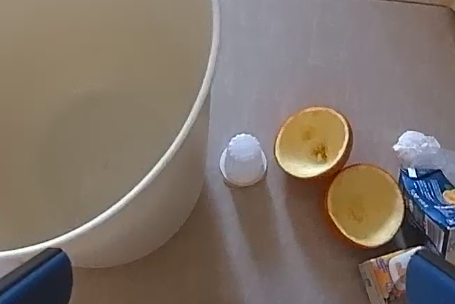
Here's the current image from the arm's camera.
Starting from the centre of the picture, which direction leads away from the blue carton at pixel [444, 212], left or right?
Left.
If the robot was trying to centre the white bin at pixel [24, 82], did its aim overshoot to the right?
Yes.
